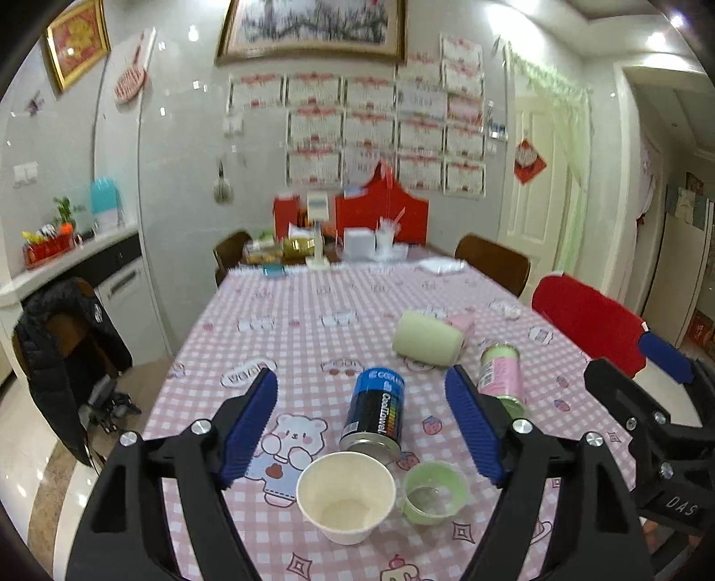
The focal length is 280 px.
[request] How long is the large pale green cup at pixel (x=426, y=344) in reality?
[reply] ~10.8 centimetres
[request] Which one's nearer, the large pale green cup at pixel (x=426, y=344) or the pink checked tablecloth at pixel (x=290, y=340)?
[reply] the large pale green cup
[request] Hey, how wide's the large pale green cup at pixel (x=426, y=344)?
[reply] ~7.2 centimetres
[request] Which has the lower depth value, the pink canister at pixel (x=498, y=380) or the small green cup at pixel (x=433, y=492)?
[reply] the small green cup
